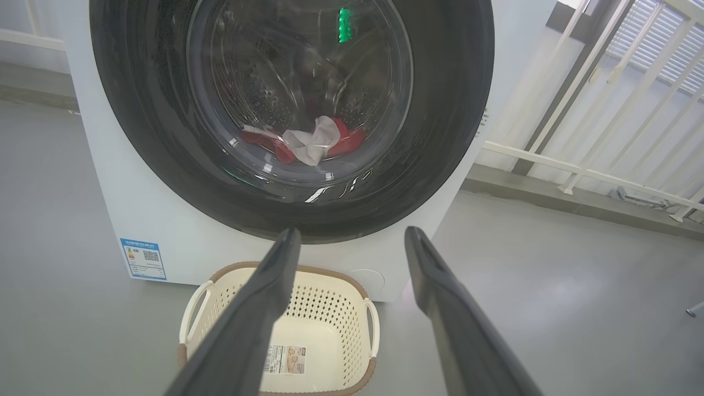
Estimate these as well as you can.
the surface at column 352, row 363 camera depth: 47.1cm
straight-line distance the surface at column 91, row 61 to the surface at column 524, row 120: 164.0cm
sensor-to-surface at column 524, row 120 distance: 137.1cm
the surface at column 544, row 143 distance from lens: 142.8cm
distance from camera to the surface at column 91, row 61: 31.5cm
